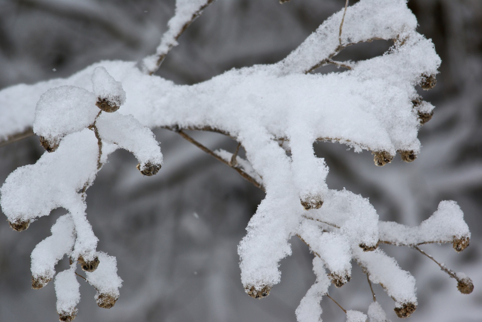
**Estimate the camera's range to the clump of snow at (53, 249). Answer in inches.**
3.3 in

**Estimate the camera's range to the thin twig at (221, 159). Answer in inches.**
4.6 in

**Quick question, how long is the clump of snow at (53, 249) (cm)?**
1.6 cm

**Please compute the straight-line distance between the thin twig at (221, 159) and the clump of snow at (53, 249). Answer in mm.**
54 mm

